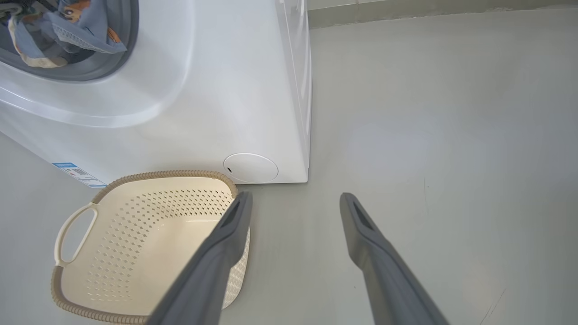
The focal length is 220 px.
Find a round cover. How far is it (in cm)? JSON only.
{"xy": [250, 167], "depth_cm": 41.3}
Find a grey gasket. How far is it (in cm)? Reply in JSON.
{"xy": [131, 32], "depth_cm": 24.2}
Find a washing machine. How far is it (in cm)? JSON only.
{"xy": [216, 90], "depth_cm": 27.6}
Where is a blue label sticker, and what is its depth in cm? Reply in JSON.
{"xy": [74, 173], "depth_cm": 48.3}
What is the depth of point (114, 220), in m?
0.39
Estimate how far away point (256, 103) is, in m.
0.29
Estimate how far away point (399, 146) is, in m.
0.47
